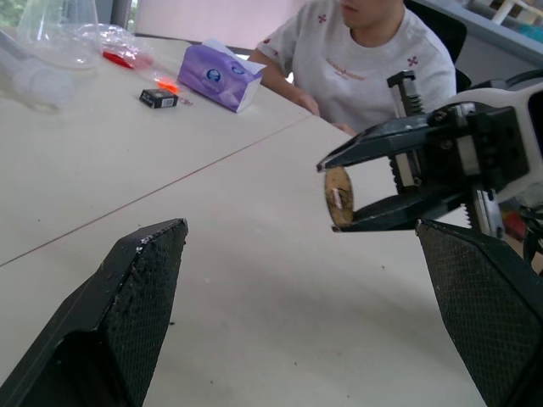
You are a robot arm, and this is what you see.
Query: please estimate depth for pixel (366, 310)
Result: around 0.299 metres
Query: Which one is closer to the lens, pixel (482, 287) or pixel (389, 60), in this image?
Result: pixel (482, 287)
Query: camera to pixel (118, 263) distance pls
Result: around 0.069 metres
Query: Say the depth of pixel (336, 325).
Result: around 0.271 metres
